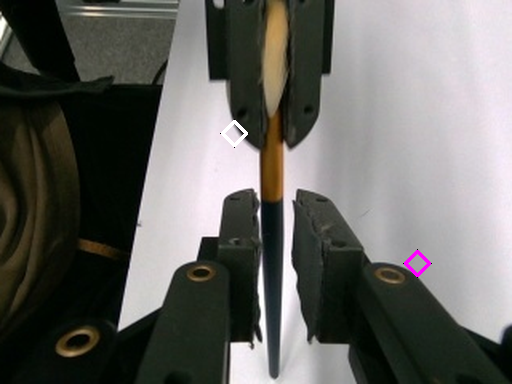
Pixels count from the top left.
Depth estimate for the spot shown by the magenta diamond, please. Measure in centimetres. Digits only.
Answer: 19.9
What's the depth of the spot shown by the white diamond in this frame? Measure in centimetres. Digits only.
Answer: 23.2
